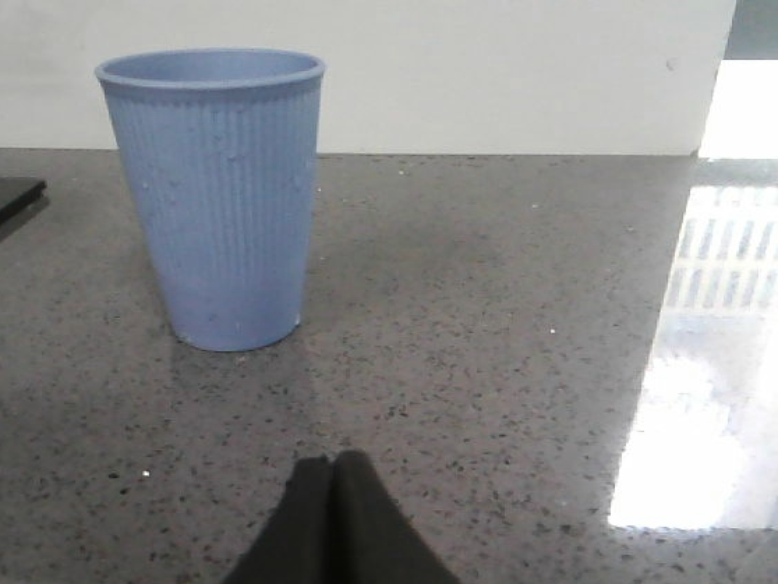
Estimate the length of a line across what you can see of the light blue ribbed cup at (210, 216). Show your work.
Real span ≈ 12.4 cm
Edges: (210, 49), (210, 349)
Span in the image = 349 - 49 = 300 px
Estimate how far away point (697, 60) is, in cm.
49.3
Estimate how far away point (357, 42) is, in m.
0.508
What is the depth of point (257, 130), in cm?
22.8
